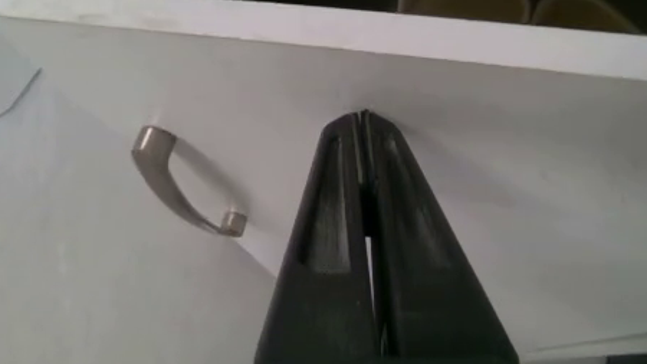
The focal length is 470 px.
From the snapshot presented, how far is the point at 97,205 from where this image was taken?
3.583 feet

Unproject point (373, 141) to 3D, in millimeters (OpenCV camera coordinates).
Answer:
(12, -10, 119)

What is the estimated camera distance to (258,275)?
0.987m

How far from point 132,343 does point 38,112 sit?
64.9 centimetres

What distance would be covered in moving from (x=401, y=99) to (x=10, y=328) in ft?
3.837

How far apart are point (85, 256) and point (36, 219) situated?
166 millimetres

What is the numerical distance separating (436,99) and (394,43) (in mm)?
20

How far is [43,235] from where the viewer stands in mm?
1083

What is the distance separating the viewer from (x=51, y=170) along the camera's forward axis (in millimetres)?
1139

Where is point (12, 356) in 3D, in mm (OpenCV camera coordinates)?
(-639, 357, 998)

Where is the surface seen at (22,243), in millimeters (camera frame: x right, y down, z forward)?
(-680, 139, 1083)

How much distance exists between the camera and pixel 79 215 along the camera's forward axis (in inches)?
42.90

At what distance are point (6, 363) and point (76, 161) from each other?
44.6 cm

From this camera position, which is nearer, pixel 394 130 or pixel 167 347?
pixel 394 130

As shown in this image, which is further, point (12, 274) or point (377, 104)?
point (12, 274)

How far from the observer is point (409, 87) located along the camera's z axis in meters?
0.118

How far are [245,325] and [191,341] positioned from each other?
0.362ft

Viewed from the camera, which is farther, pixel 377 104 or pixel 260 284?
pixel 260 284

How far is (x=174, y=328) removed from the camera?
976 mm

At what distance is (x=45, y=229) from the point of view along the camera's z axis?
1089mm

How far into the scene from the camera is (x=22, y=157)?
3.819 feet
